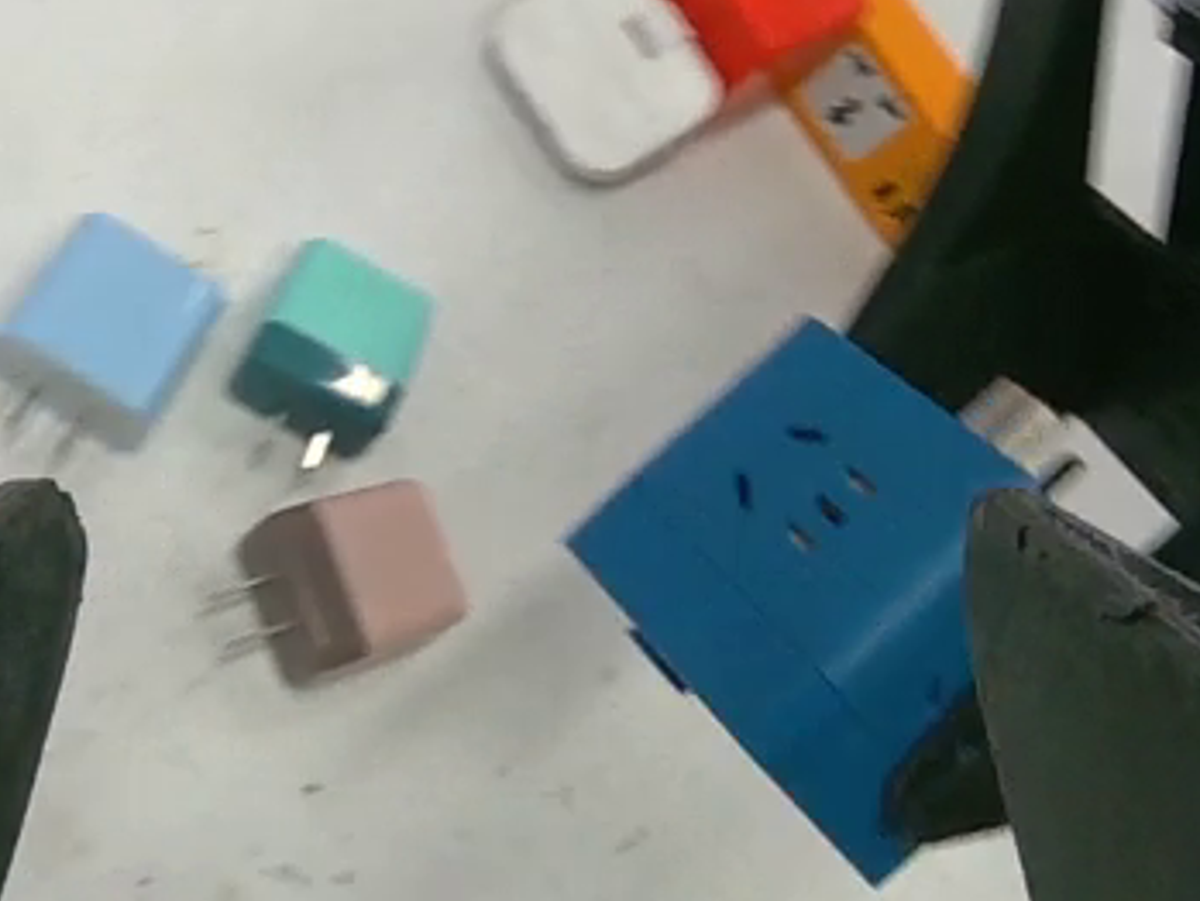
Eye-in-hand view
After a 90-degree counterclockwise rotation of the image, is the teal plug positioned below or above the blue cubic plastic socket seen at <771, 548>? Answer: below
Comparing closeness to the camera, which of these claims is accurate: the blue cubic plastic socket is nearer or the blue cube seen at <104, 331> is nearer? Answer: the blue cubic plastic socket is nearer
Does moving the teal plug a short way to the left in the image take it farther from the blue cube seen at <104, 331>? Answer: no
When a scanner sweeps this picture from top to bottom, does it reach the blue cube seen at <104, 331> earlier than the blue cubic plastic socket? Answer: yes
Which way would a fan aimed from the blue cube seen at <104, 331> at the blue cubic plastic socket push the air, right or left as seen by the camera? Answer: right
